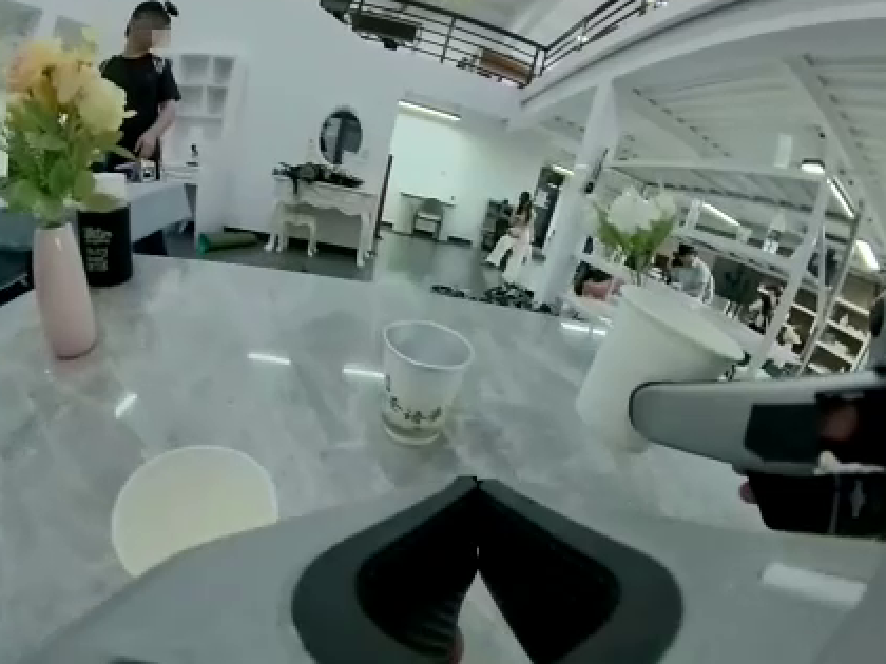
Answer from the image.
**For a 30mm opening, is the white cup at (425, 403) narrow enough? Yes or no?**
no

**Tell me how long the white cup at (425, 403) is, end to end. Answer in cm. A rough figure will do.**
It comes to about 10cm.

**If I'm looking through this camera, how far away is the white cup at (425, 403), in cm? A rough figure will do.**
24cm, roughly.

